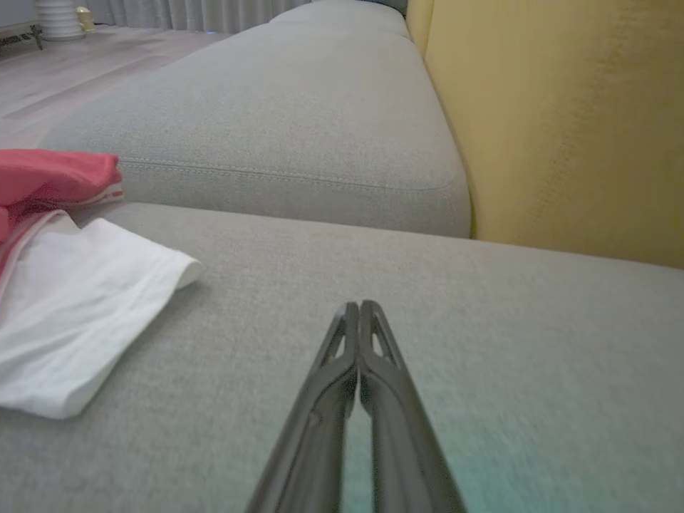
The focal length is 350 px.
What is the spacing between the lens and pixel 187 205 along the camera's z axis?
15.99 inches

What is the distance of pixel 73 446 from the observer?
113 millimetres

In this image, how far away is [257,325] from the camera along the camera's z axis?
0.535ft

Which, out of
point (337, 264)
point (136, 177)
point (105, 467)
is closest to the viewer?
point (105, 467)

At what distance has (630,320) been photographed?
0.620 ft

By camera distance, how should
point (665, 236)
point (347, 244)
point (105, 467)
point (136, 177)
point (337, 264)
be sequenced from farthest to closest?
point (136, 177) > point (665, 236) > point (347, 244) > point (337, 264) > point (105, 467)

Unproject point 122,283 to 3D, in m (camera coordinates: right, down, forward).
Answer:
(-0.102, 0.013, 0.165)

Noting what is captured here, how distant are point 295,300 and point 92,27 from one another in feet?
12.647

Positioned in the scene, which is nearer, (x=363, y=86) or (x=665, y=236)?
(x=665, y=236)

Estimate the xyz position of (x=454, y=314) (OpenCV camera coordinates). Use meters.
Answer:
(0.059, 0.030, 0.180)

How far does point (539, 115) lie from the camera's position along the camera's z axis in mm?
334

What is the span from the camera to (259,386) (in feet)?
0.446

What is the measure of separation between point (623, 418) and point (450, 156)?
0.382m

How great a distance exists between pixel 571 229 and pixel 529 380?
0.256 meters

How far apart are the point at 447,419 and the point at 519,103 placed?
14.16 inches

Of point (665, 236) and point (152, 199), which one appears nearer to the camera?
point (665, 236)

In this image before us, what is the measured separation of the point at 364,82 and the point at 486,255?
467mm

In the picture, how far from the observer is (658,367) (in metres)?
0.160

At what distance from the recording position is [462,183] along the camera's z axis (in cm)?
43.7

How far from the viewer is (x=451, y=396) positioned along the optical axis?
0.138m

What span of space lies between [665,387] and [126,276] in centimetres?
25.9

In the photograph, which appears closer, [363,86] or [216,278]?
[216,278]

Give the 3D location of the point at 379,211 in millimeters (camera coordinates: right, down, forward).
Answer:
(42, -50, 399)
